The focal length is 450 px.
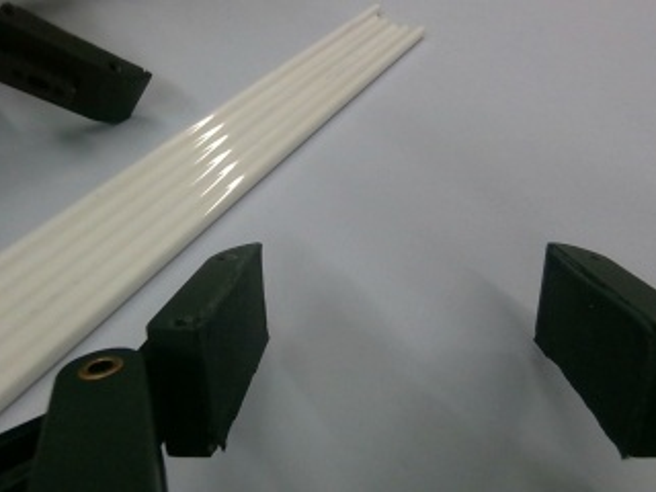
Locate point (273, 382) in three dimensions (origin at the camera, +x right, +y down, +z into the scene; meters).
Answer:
(-0.013, 0.033, 0.108)

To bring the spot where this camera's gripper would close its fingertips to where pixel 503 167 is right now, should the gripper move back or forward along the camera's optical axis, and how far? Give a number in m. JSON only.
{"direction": "forward", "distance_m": 0.020}

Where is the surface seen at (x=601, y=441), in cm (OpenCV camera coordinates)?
(5.9, 4.2, 9.1)

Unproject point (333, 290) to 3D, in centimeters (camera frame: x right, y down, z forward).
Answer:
(0.2, 1.2, 11.8)

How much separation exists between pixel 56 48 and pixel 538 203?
0.473ft

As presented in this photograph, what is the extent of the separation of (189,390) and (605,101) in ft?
0.492

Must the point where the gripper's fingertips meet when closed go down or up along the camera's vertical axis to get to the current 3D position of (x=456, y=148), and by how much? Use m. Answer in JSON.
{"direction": "up", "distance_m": 0.039}

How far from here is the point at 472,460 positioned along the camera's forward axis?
93 millimetres

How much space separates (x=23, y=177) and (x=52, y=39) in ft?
0.154

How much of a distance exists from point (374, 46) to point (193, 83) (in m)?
0.067

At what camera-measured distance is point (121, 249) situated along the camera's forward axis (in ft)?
0.430

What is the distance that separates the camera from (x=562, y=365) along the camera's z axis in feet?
0.286

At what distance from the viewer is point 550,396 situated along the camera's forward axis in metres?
0.097

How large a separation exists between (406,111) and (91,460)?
129mm

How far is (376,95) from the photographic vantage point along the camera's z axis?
0.153 m

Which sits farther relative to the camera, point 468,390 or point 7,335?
point 7,335

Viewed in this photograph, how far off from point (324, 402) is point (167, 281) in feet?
0.181

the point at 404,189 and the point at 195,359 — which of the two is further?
the point at 404,189

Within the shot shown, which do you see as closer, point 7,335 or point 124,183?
point 7,335

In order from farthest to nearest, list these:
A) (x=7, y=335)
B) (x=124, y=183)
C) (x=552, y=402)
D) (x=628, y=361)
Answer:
(x=124, y=183) → (x=7, y=335) → (x=552, y=402) → (x=628, y=361)

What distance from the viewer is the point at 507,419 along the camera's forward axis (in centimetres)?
9.6

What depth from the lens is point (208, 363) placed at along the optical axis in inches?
2.68

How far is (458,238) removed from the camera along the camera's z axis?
120mm

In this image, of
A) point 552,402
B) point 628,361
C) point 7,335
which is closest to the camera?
point 628,361

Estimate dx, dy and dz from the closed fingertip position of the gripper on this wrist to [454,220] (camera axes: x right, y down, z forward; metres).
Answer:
(0.017, -0.016, 0.012)

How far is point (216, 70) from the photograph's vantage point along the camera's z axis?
169 millimetres

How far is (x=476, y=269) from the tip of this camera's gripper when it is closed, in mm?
21
